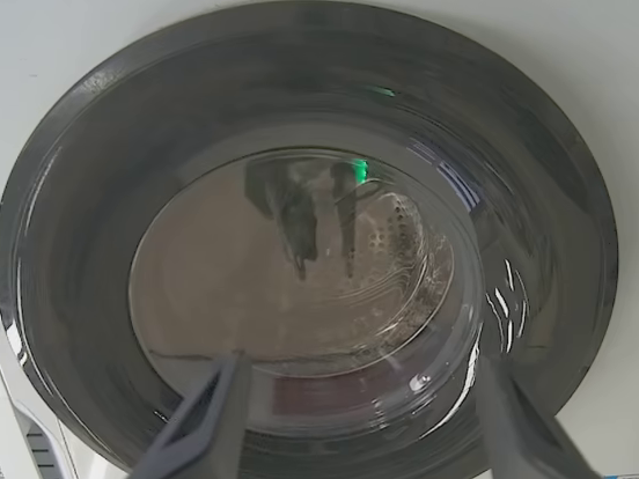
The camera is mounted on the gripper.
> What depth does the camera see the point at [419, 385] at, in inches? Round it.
approximately 20 in
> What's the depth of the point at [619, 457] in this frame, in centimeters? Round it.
approximately 57 cm
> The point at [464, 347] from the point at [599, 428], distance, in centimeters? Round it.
approximately 19 cm
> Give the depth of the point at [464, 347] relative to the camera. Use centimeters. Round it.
approximately 48 cm
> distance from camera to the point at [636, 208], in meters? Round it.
approximately 0.43 m
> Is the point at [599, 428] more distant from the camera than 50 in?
nope
